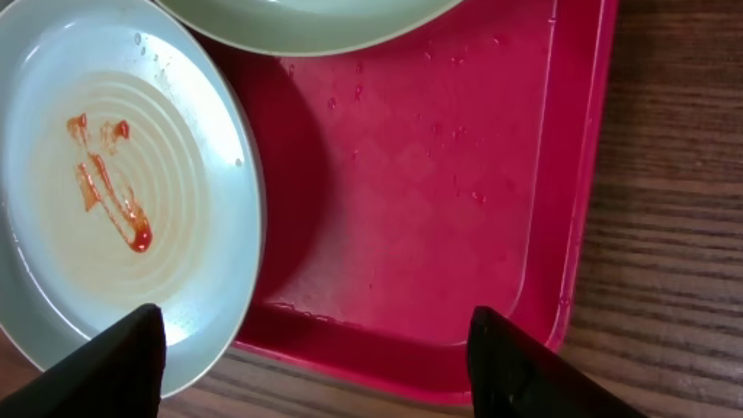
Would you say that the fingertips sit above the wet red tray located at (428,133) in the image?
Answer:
No.
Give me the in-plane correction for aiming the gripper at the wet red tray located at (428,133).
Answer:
The alignment correction needed for the wet red tray located at (428,133) in the gripper's frame is 1.5 in to the right and 0.3 in up.
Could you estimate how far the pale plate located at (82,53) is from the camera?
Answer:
The camera is separated from the pale plate located at (82,53) by 8.4 in.
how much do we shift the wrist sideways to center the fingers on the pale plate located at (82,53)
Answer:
The lateral move that lines the hand up with the pale plate located at (82,53) is 4.2 in to the left.
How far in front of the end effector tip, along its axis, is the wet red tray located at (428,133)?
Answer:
The fingertips would draw even with the wet red tray located at (428,133) after a forward move of 3.3 in.
